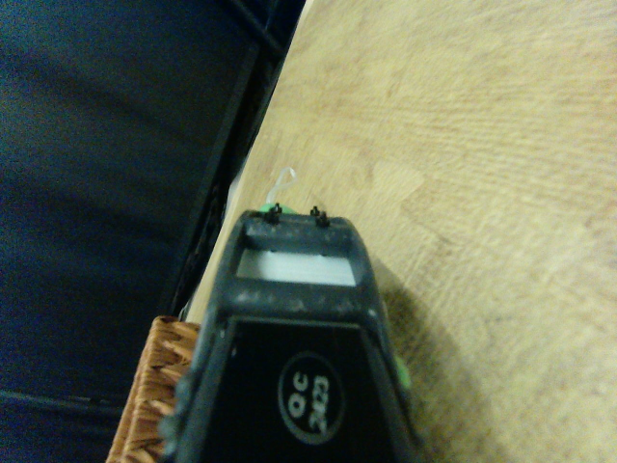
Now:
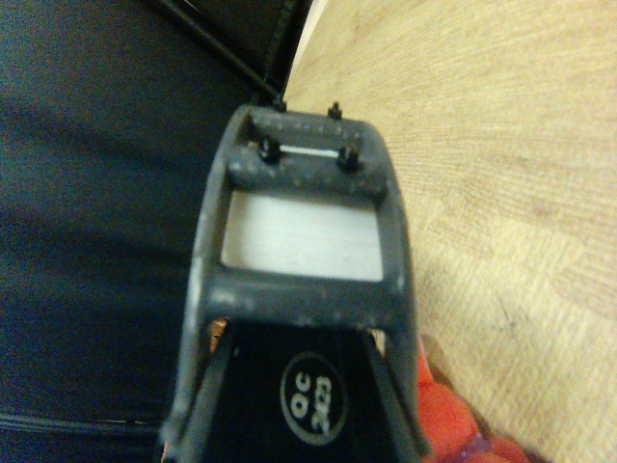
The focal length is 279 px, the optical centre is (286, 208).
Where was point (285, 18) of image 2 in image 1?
out of view
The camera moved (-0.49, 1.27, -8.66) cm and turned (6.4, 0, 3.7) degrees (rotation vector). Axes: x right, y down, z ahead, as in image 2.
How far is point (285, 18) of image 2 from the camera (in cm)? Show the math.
In image 1: out of view, so can't triangulate
Depth: about 61.5 cm
